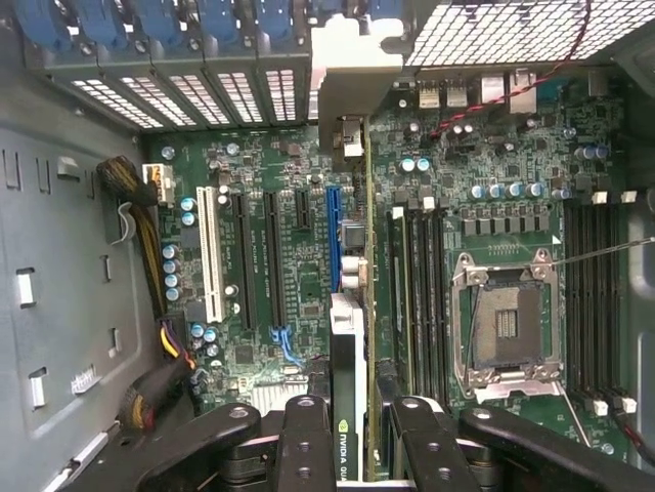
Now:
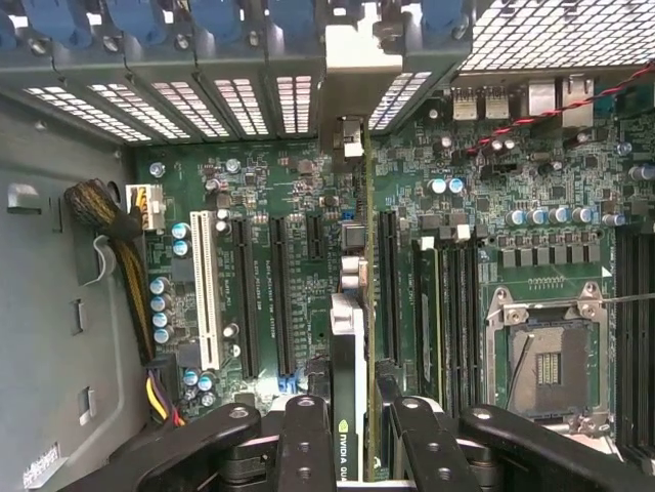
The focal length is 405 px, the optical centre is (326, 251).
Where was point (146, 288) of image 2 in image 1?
[159, 253]
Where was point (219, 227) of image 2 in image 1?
[221, 200]
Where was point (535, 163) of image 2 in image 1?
[493, 145]
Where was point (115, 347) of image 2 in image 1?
[134, 301]
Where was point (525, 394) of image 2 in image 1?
[486, 345]
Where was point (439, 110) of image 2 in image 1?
[408, 100]
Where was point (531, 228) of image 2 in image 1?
[490, 201]
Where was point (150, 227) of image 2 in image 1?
[163, 199]
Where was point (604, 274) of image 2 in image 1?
[554, 241]
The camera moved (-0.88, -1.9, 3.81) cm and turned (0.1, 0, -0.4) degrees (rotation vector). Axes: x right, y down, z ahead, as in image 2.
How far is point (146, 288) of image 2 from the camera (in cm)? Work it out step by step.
Same point in image 1: (159, 253)
Lens distortion: small
With the camera's turn undone = (159, 253) rotated by (-0.1, 0, 0.4) degrees = (159, 253)
Parallax in y = 253 − 288 = -35 px
Pixels from centre = 253 − 251 = 2 px
Depth = (focal length × move down − pixels from centre × move ahead) / parallax = (405 × (-1.9) − 2 × 3.81) / (-35) = (-769.5 − 7.62) / (-35) = -777.12 / (-35) = 22.2 cm
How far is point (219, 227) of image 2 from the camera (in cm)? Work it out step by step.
Same point in image 1: (221, 200)
Lens distortion: small
With the camera's turn undone = (221, 200) rotated by (-0.1, 0, 0.4) degrees = (221, 200)
Parallax in y = 200 − 227 = -27 px
Pixels from centre = 200 − 251 = -51 px
Depth = (focal length × move down − pixels from centre × move ahead) / parallax = (405 × (-1.9) − (-51) × 3.81) / (-27) = (-769.5 − (-194.31)) / (-27) = -575.19 / (-27) = 21.3 cm
